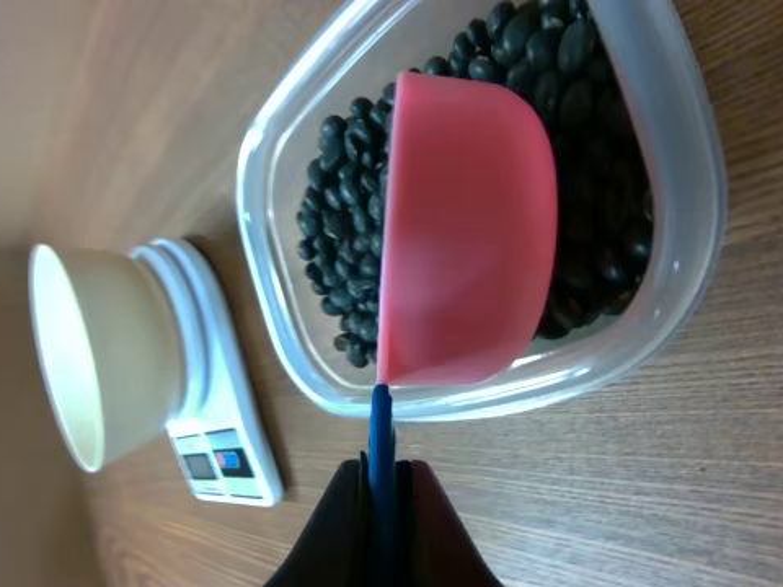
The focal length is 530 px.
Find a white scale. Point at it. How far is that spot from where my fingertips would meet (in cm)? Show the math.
Where the fingertips would meet: pixel (386, 486), depth ≈ 9.5 cm
White scale: pixel (217, 434), depth ≈ 40.2 cm
Ahead = object depth - fingertip depth = 40.2 - 9.5 = 30.7 cm
Right of the fingertips ≈ -12.9 cm
Down from the fingertips ≈ 7.3 cm
Distance = √(ahead² + right² + down²) = √(30.7² + (-12.9)² + 7.3²) = 34.1 cm
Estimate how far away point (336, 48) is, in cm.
16.0
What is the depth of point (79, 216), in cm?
68.0
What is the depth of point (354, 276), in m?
0.20
